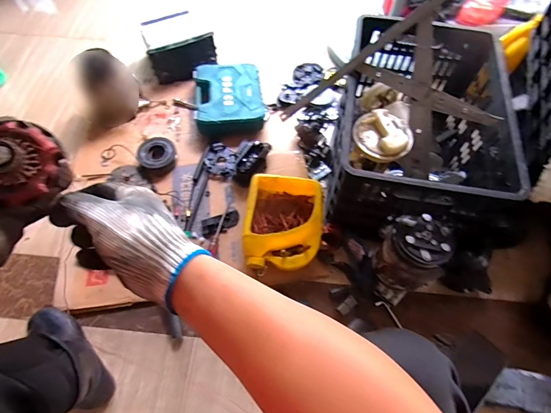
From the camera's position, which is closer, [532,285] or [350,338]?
[350,338]

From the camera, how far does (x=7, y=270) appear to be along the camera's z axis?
2.732ft

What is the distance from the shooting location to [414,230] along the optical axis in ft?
2.25

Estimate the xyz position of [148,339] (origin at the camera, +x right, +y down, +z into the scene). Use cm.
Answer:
(-27.7, 29.1, 76.5)

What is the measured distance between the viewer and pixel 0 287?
80.0 cm

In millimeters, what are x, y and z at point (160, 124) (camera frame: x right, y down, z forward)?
(-353, -252, 1073)

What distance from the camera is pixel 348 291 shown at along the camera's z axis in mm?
809

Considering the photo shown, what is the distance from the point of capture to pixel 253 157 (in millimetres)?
925

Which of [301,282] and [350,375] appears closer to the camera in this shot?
[350,375]

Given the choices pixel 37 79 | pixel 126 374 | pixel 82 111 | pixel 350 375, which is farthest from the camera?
pixel 37 79

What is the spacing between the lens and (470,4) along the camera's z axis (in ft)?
3.80

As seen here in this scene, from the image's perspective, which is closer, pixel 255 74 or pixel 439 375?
pixel 439 375

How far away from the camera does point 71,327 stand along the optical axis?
0.72 m

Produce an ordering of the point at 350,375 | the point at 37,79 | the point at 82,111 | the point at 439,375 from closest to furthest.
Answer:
the point at 350,375, the point at 439,375, the point at 82,111, the point at 37,79

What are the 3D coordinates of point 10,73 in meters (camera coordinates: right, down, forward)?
(-0.902, -0.452, 1.188)

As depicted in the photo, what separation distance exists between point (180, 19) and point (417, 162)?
0.95 m

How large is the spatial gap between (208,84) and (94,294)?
0.68 metres

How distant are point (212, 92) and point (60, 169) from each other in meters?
0.83

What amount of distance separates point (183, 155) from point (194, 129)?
0.09 metres

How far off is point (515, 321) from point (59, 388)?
0.93m

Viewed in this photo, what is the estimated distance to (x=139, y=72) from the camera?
1.19 meters

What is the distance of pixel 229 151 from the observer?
1000 millimetres

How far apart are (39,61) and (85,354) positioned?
41.97 inches
